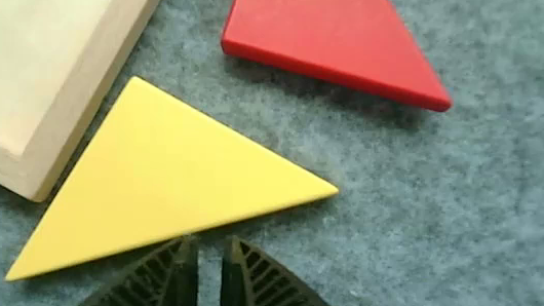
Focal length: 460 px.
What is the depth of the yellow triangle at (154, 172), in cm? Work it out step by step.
True span ≈ 4.7 cm
Edge pixels: (130, 79), (172, 238)
Span in the image = √((172 − 130)² + (238 − 79)²) = 164 px
Distance = focal length × true span / span in the image = 460 × 4.7 / 164 = 13.2 cm
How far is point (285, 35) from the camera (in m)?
0.13
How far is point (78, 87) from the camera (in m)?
0.13
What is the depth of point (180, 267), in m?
0.11
